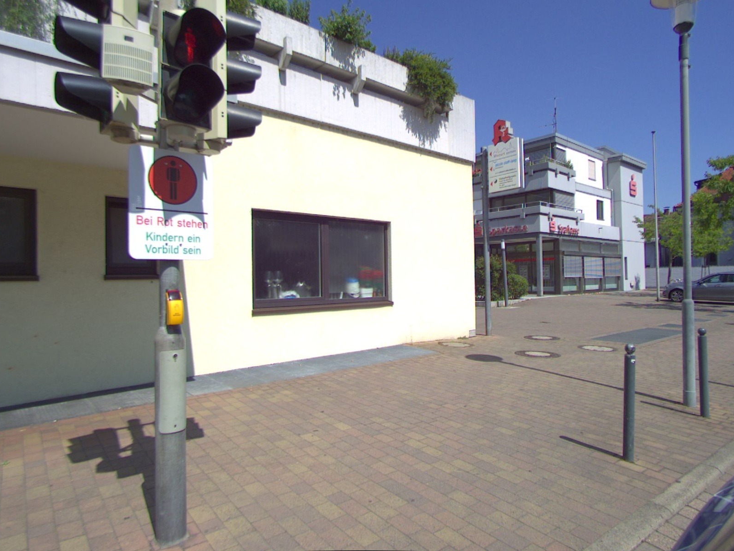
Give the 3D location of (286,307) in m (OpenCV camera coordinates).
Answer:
(-1.28, 0.49, 7.19)

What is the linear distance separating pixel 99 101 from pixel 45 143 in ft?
10.1

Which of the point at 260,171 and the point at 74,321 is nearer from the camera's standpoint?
the point at 74,321

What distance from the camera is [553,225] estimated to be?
84.7ft

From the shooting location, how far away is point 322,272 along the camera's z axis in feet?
25.7

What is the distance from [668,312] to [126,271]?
57.8ft

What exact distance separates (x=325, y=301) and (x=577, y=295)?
2170 centimetres

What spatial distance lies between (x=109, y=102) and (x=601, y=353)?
27.5ft

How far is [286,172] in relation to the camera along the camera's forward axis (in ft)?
23.9

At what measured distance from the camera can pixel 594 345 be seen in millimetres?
9208

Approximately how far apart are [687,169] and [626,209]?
102 feet

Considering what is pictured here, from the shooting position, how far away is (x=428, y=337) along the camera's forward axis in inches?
370

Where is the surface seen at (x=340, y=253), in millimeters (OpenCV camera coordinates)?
(-482, -372, 8119)

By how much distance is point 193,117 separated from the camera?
2358mm

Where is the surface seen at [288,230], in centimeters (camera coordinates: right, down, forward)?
(-128, -70, 736)

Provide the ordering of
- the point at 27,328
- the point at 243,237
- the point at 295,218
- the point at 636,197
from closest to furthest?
the point at 27,328 → the point at 243,237 → the point at 295,218 → the point at 636,197

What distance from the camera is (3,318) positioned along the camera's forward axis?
4931 mm

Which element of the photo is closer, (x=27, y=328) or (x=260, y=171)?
(x=27, y=328)

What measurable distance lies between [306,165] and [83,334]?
401 cm

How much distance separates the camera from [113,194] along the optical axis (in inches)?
222

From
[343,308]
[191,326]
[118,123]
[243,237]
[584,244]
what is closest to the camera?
[118,123]

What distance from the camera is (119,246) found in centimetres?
583
